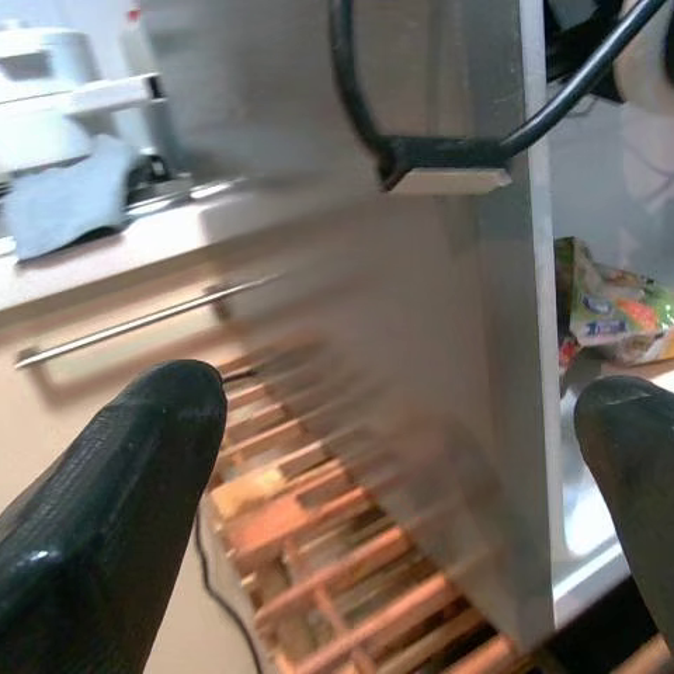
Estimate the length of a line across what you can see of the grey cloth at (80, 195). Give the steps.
Physical span: about 12.8 cm
Opposite edges: (8, 232), (131, 170)
Span in the image = sqrt((131 - 8)^2 + (232 - 170)^2) = 138 px
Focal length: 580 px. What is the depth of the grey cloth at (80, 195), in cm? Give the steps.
Depth = focal length * physical span / span in the image = 580 * 12.8 / 138 = 53.8 cm
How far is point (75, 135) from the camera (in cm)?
74.7
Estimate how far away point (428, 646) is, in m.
0.30
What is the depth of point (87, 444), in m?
0.07
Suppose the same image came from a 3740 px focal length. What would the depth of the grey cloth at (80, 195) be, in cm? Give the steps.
Depth = focal length * physical span / span in the image = 3740 * 12.8 / 138 = 346.9 cm
